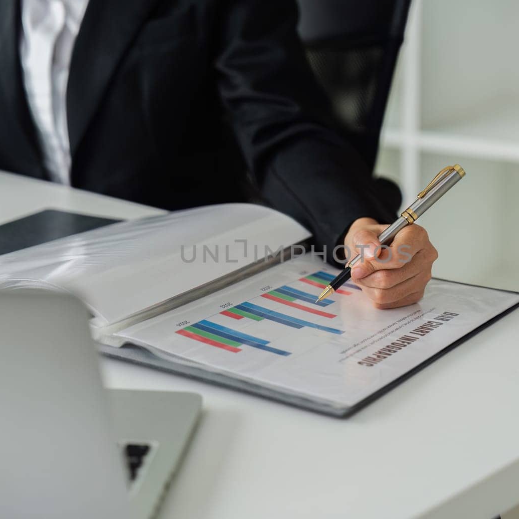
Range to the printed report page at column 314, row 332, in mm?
839 millimetres.
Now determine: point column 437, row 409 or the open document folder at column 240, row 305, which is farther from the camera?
The open document folder at column 240, row 305.
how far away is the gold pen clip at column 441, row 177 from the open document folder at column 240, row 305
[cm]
16.8 centimetres.
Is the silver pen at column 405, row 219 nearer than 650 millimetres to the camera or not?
No.
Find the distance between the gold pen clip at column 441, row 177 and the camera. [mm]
907 millimetres.
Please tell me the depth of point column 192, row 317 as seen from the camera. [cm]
86.0 centimetres.
